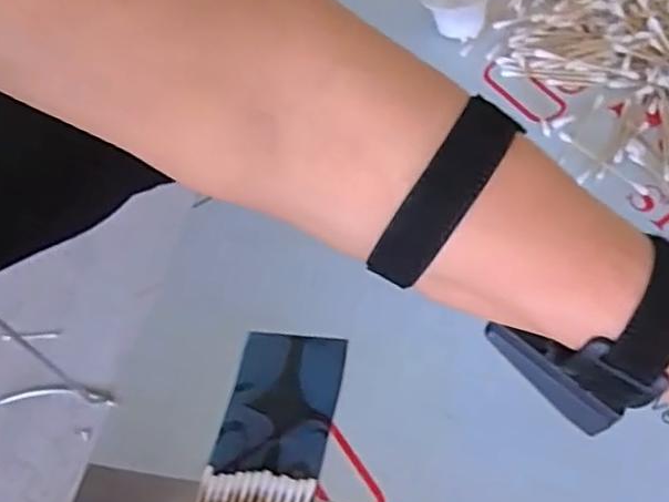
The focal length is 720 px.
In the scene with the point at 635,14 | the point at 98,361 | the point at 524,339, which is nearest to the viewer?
the point at 524,339

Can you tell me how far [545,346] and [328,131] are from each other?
0.140m

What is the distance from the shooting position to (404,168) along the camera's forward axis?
0.249 m

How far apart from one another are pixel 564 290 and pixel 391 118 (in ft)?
0.285

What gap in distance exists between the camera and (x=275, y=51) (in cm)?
23.5

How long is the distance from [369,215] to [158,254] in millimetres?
812

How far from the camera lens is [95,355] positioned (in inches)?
39.54

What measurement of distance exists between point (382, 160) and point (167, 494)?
0.227 m

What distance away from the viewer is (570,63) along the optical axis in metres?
0.492

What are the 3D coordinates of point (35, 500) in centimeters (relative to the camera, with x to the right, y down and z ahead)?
(-34.8, 29.3, 88.5)

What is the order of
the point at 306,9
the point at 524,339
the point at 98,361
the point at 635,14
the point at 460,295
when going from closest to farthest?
the point at 306,9
the point at 460,295
the point at 524,339
the point at 635,14
the point at 98,361

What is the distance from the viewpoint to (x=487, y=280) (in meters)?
0.260

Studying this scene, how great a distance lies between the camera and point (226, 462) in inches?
15.18

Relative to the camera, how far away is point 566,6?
0.521 meters

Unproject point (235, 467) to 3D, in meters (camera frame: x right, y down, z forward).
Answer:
(-0.051, 0.113, 0.383)

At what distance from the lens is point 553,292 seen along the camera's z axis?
254 millimetres

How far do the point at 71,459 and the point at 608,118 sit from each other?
2.448ft

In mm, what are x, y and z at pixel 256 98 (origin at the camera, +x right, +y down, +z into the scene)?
(-25, -50, 240)

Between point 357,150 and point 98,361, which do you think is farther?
point 98,361

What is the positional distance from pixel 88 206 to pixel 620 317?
1.432 ft

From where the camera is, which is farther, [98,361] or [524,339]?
[98,361]

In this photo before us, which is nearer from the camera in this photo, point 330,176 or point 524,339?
point 330,176

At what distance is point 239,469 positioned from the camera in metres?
0.381
